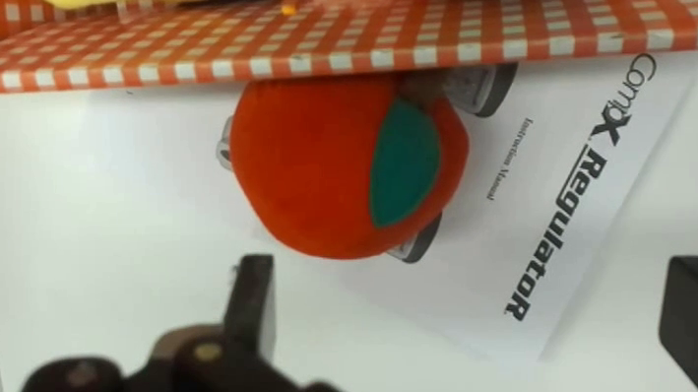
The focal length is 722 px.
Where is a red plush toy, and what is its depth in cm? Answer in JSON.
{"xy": [324, 164], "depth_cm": 21.8}
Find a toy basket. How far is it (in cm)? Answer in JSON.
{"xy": [420, 32], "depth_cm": 18.5}
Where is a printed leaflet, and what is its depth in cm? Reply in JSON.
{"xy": [549, 226], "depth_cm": 28.1}
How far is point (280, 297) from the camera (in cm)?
31.9
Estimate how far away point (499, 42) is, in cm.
16.9
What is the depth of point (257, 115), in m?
0.226
